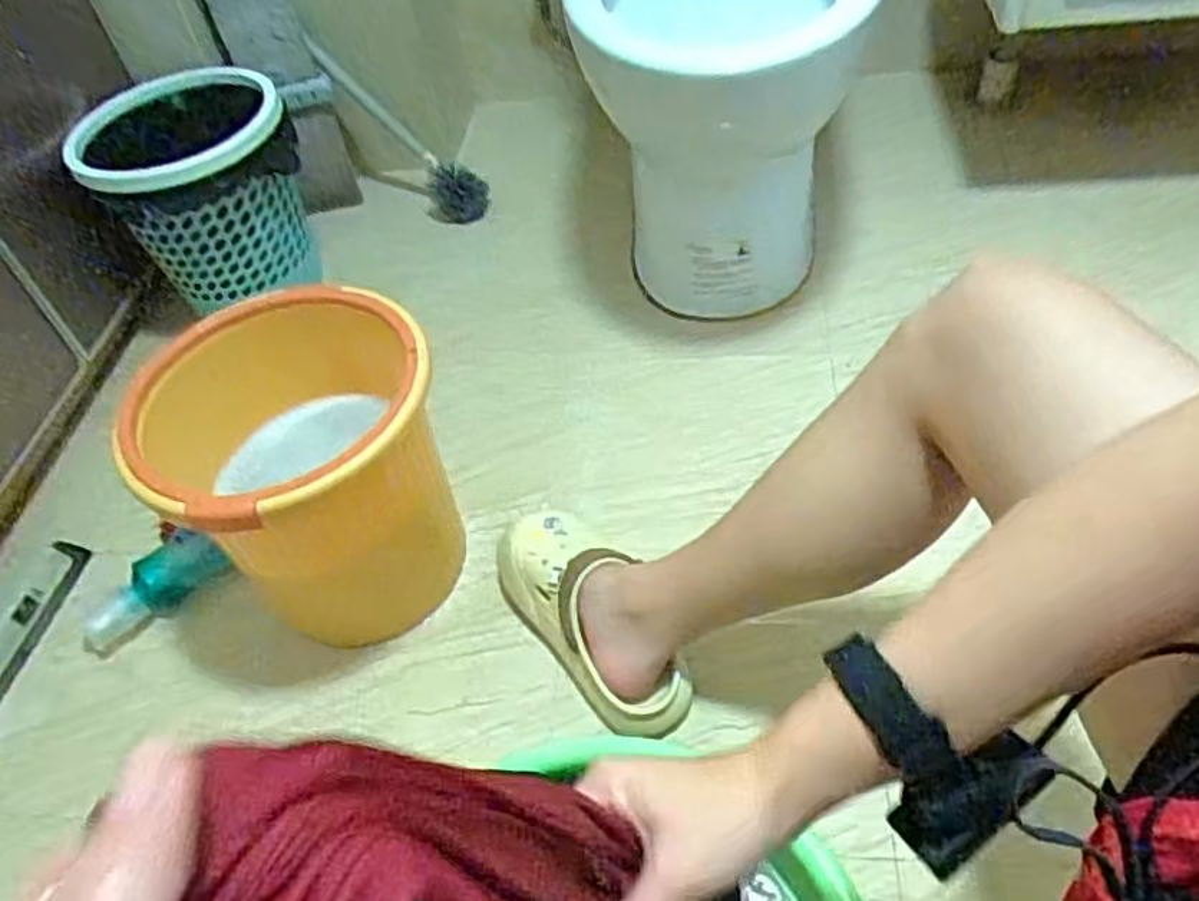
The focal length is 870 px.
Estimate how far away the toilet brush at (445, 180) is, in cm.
132.9
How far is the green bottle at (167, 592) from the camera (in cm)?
91.7
